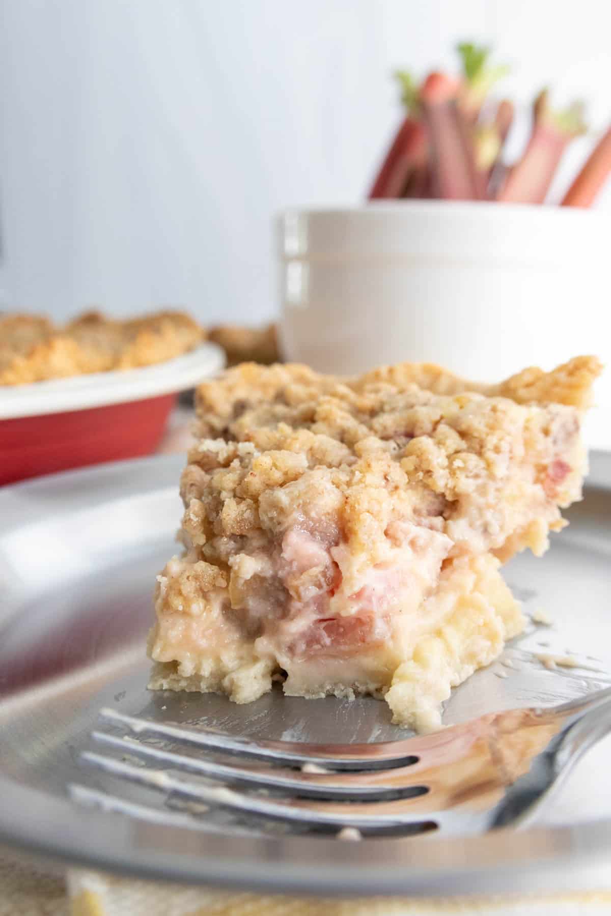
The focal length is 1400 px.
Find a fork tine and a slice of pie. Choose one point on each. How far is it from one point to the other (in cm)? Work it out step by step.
Fork tine: at (298, 751), depth ≈ 25.0 cm
Slice of pie: at (361, 528), depth ≈ 26.5 cm
Difference across the image ≈ 4.1 cm
Depth difference = 26.5 - 25.0 = 1.5 cm
Distance = sqrt(difference across the image^2 + depth difference^2) = sqrt(4.1^2 + 1.5^2) = 4.4 cm
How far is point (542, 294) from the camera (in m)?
0.393
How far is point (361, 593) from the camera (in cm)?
26.7
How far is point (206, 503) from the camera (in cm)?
27.6
